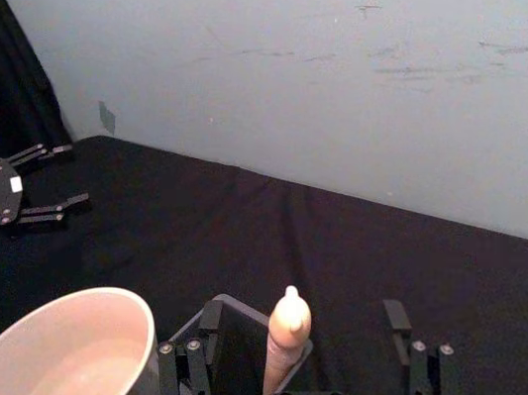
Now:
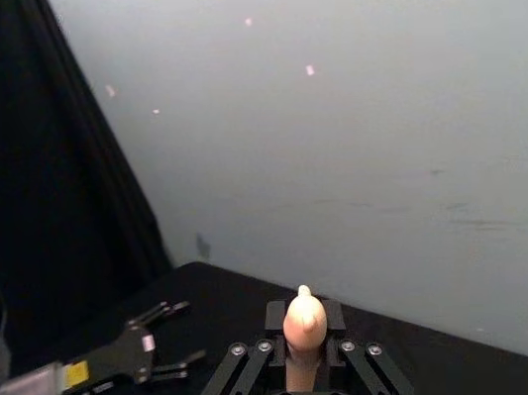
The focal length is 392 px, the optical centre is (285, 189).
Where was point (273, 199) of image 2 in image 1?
[185, 52]
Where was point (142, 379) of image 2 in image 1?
[4, 220]
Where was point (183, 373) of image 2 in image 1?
[59, 216]
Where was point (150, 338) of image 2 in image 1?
[18, 179]
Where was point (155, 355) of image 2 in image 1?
[23, 197]
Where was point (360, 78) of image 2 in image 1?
out of view
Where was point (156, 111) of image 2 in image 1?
out of view
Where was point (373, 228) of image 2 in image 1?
[294, 83]
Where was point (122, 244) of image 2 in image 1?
[9, 111]
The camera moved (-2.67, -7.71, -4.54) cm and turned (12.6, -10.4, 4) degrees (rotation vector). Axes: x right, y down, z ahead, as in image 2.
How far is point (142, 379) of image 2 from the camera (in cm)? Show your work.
Match in image 1: (4, 220)
Lens distortion: small
With the camera's turn undone = (4, 220) rotated by (-12.6, 10.4, -4) degrees = (96, 318)
Disparity in y = 318 - 379 = -61 px
Pixels from centre = 318 - 189 = 129 px
Depth = (focal length · move down - pixels from centre · move ahead) / disparity = (392 · (-7.71) - 129 · (-4.54)) / (-61) = (-3022.32 - (-585.66)) / (-61) = -2436.66 / (-61) = 39.9 cm
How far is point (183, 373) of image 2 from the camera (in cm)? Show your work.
Match in image 1: (59, 216)
Lens distortion: small
With the camera's turn undone = (59, 216) rotated by (-12.6, 10.4, -4) degrees = (144, 313)
Disparity in y = 313 - 373 = -60 px
Pixels from centre = 313 - 189 = 124 px
Depth = (focal length · move down - pixels from centre · move ahead) / disparity = (392 · (-7.71) - 124 · (-4.54)) / (-60) = (-3022.32 - (-562.96)) / (-60) = -2459.36 / (-60) = 41.0 cm
